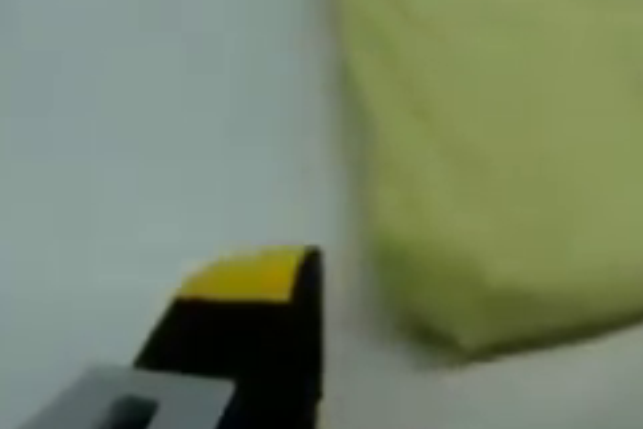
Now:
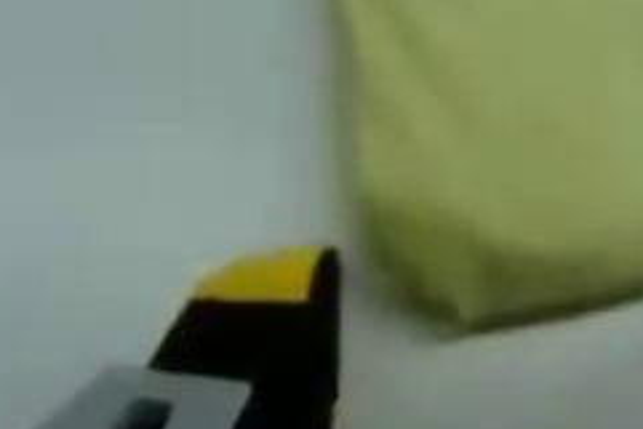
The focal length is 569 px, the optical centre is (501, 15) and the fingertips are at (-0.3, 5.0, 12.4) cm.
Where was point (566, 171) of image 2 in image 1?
[563, 210]
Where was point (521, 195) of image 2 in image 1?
[520, 234]
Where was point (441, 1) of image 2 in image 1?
[443, 52]
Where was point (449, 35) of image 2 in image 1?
[451, 85]
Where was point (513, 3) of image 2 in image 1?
[511, 53]
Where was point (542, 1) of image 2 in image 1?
[540, 49]
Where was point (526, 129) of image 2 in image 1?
[525, 172]
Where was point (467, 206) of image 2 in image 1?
[470, 244]
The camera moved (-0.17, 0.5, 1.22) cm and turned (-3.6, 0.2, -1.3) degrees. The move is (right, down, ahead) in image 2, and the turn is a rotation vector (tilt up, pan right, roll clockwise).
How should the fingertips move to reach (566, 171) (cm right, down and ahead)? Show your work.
Match in image 1: (563, 210)
Lens distortion: small
Corrected for the turn = (563, 210) rotated by (3.6, -0.2, 1.3) degrees = (556, 172)
Parallax in x = 556 - 566 = -10 px
Pixels from centre = 556 - 501 = 55 px
Depth = (focal length * move right - pixels from centre * move ahead) / parallax = (569 * (-0.17) - 55 * 1.22) / (-10) = (-96.73 - 67.1) / (-10) = -163.83 / (-10) = 16.4 cm
Right of the camera = (x - centre x) * depth / focal length = (566 - 501) * 16.4 / 569 = 1.9 cm
Down from the camera = (y - centre y) * depth / focal length = (171 - 15) * 16.4 / 569 = 4.5 cm
From the fingertips = (right, down, depth) - fingertips = (1.9, 4.5, 16.4) - (-0.3, 5.0, 12.4) = (2.2, -0.5, 4.0) cm
Would closing now pinch that exact spot? no
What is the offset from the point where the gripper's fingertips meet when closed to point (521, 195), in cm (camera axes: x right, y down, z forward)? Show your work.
Match in image 1: (520, 234)
Lens distortion: small
Corrected for the turn = (520, 234) rotated by (3.6, -0.2, 1.3) degrees = (513, 194)
Parallax in x = 513 - 521 = -8 px, too small to triangulate
Depth by eye ~ 15.0 cm
Right of the camera ~ 0.5 cm
Down from the camera ~ 4.9 cm
From the fingertips = (right, down, depth) - fingertips = (0.5, 4.9, 15.0) - (-0.3, 5.0, 12.4) = (0.8, -0.1, 2.6) cm
Would closing now pinch that exact spot? no
